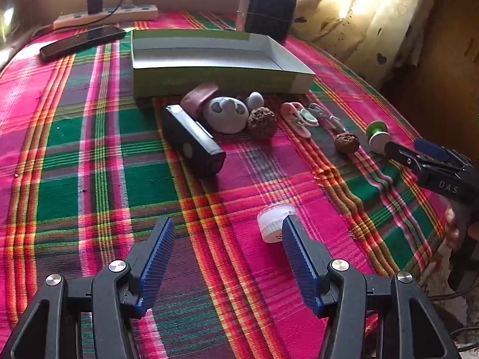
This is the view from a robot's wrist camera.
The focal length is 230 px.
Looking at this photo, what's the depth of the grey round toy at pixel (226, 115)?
216mm
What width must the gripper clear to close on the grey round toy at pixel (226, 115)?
44mm
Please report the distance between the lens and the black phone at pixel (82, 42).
292mm
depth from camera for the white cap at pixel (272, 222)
142mm
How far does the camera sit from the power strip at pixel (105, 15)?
390mm
